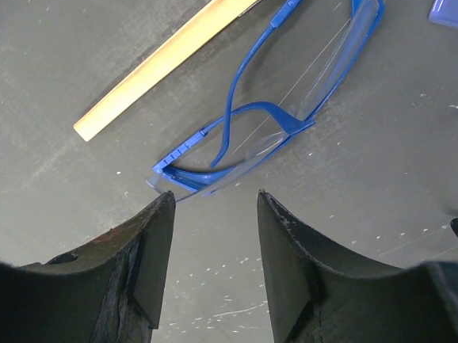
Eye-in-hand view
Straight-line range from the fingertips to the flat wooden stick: 7.1 centimeters.
